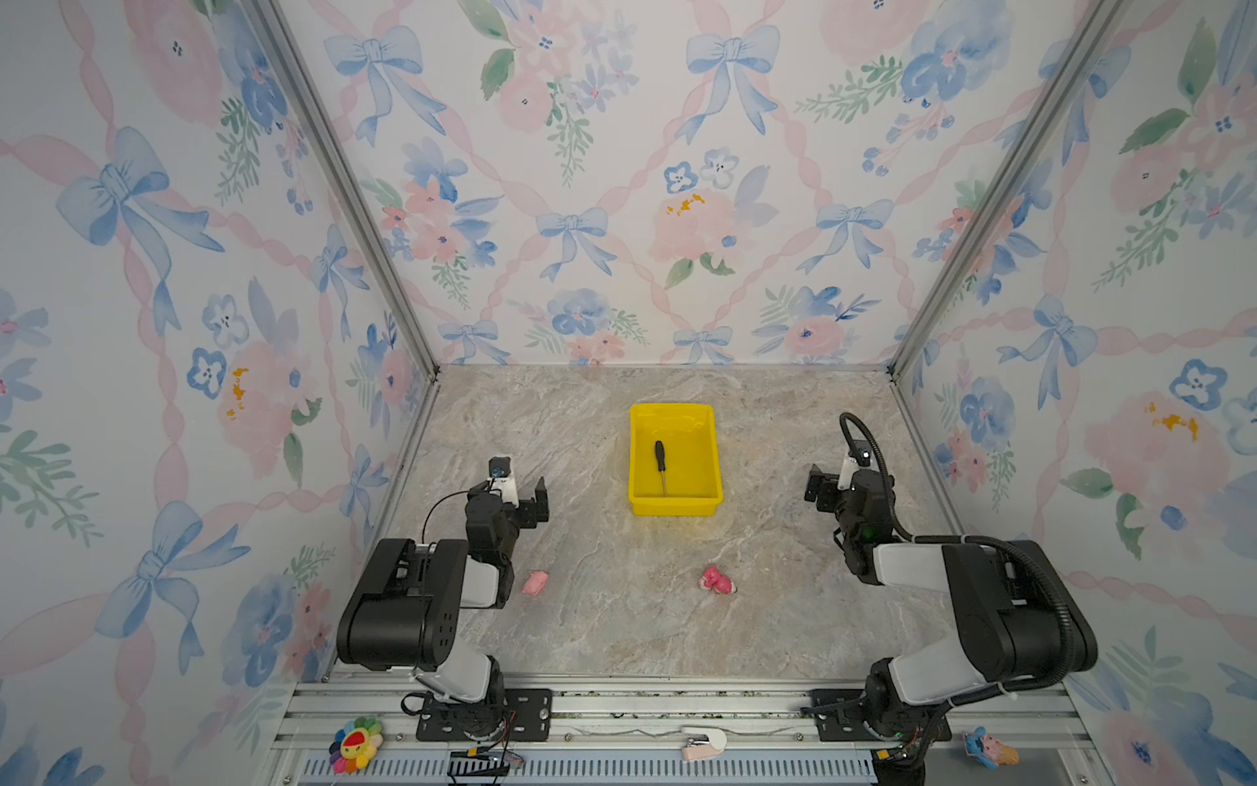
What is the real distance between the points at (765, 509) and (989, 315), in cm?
57.4
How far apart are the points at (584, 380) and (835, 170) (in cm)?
68.5
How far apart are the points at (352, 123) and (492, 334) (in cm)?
48.2
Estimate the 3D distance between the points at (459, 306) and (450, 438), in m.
0.30
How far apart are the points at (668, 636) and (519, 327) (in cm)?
76.0
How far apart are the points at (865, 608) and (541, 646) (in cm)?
56.8
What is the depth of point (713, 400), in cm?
115.9
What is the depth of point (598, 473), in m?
1.04
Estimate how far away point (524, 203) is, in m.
0.94
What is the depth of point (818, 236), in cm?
99.1
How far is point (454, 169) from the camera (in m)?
0.89
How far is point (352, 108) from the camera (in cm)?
81.0
